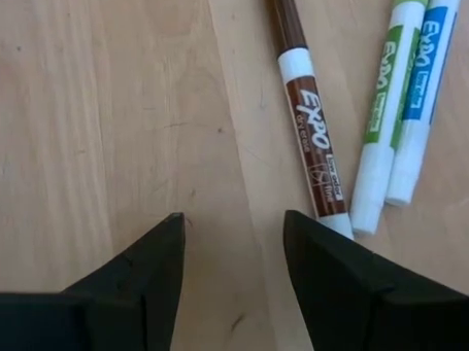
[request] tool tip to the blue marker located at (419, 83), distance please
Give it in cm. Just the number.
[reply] 8.3
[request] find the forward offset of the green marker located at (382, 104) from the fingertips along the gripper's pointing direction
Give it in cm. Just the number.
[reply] 2.3
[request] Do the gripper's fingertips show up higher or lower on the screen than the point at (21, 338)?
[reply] Higher
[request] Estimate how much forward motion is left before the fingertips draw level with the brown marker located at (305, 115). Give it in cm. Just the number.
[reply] 1.8
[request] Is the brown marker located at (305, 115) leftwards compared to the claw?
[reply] No
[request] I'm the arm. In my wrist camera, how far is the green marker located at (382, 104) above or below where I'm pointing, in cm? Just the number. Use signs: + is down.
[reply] -3.5
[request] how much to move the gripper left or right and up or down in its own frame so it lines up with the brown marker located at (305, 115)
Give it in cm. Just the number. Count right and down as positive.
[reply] [2.6, -3.2]
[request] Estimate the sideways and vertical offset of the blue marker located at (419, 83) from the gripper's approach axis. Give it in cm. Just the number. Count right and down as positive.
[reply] [6.7, -4.2]
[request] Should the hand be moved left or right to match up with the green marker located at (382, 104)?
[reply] right
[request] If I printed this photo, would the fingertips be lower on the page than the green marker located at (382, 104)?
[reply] Yes
